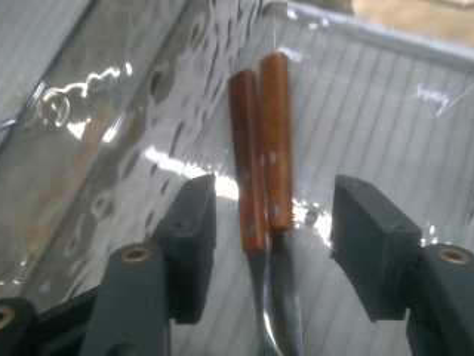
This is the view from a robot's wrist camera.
Query: What distance is the wooden handle at (242, 83) from the camera at? [centimetres] Format: JSON
Result: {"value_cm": 18}
Query: The wooden handle at (242, 83) — real length? [centimetres] Format: JSON
Result: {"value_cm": 10}
